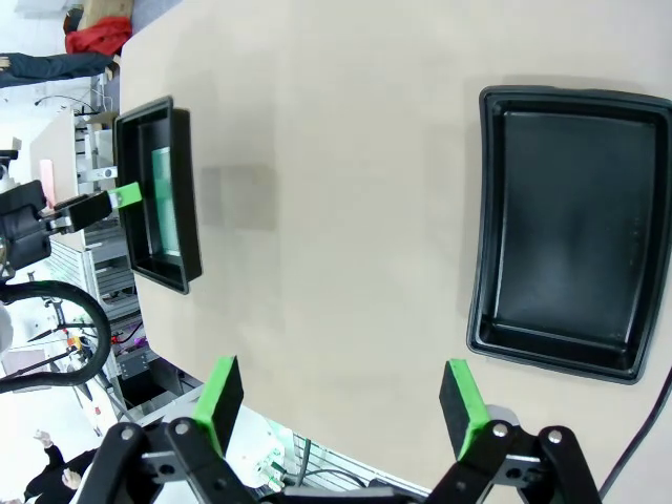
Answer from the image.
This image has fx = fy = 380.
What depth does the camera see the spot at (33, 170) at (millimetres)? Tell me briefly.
The range from the camera to the spot at (33, 170) is 1693 millimetres.
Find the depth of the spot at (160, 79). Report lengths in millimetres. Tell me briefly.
The spot at (160, 79) is at a depth of 470 millimetres.
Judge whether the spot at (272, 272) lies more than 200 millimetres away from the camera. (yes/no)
yes
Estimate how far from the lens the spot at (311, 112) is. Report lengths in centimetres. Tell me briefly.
From the viewpoint of this photo, the spot at (311, 112) is 33.5 centimetres away.
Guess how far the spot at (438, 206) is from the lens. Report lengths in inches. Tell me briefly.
Looking through the camera, the spot at (438, 206) is about 11.4 inches away.
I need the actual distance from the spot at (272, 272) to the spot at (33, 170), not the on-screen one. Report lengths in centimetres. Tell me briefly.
From the spot at (272, 272) to the spot at (33, 170) it is 224.5 centimetres.
